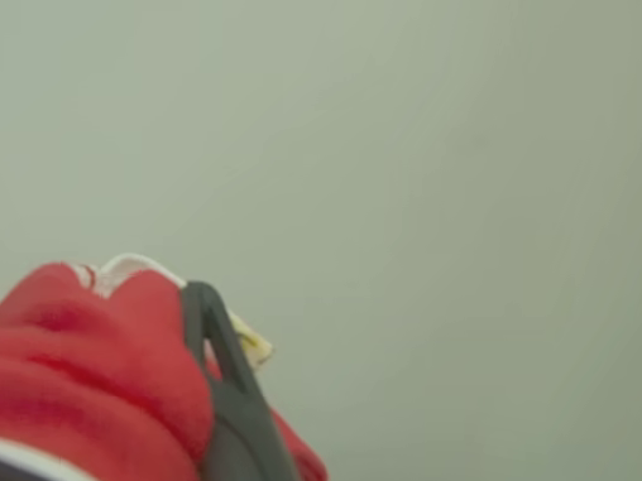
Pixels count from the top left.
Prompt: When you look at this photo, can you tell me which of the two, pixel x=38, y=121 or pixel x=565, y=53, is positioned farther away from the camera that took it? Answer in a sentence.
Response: I think pixel x=565, y=53.

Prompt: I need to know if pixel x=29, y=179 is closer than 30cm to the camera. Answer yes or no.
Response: No.

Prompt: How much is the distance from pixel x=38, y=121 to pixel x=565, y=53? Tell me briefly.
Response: Approximately 47.4cm.

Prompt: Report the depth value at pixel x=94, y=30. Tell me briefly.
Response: About 42.3cm.

